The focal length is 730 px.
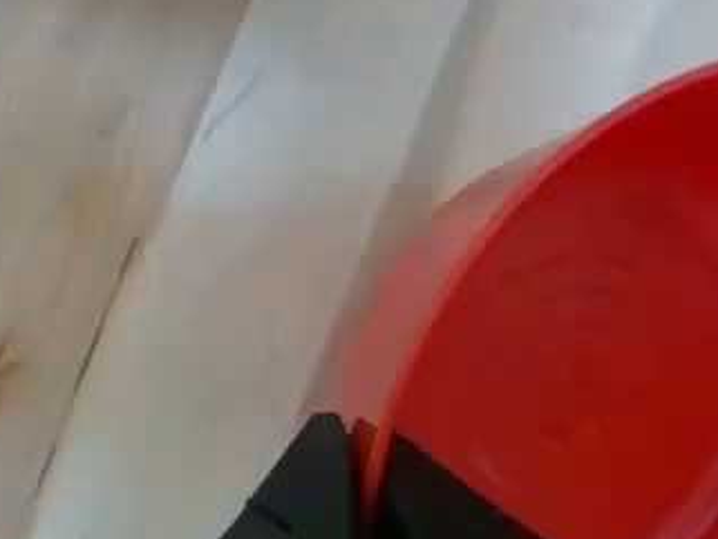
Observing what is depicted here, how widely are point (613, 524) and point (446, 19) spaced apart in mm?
116

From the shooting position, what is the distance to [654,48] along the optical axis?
196 mm

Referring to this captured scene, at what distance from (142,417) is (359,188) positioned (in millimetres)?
70

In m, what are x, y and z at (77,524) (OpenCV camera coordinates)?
(-0.061, 0.055, 0.147)

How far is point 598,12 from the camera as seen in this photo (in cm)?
18.8

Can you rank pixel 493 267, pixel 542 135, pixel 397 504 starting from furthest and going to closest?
1. pixel 542 135
2. pixel 493 267
3. pixel 397 504

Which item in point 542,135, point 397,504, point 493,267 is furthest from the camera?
point 542,135

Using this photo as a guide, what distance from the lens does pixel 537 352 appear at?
141 mm

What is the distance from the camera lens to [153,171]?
148 millimetres

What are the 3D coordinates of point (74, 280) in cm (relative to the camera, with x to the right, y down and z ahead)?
(-5.8, 0.2, 14.3)

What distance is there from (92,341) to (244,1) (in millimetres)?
77

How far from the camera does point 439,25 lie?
17.1 cm

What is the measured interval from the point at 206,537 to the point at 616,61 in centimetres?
15.4

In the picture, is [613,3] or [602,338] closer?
[602,338]

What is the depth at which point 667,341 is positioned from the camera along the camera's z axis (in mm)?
150

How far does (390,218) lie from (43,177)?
0.250ft

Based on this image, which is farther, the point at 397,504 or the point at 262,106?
the point at 262,106

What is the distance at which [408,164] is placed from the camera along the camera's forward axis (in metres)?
0.171

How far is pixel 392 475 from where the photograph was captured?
8.4cm

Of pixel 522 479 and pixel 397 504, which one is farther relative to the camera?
pixel 522 479

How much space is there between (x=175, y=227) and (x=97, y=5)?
0.045m

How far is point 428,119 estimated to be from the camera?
172 millimetres

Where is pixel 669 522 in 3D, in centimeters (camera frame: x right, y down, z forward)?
(6.6, 5.4, 15.5)
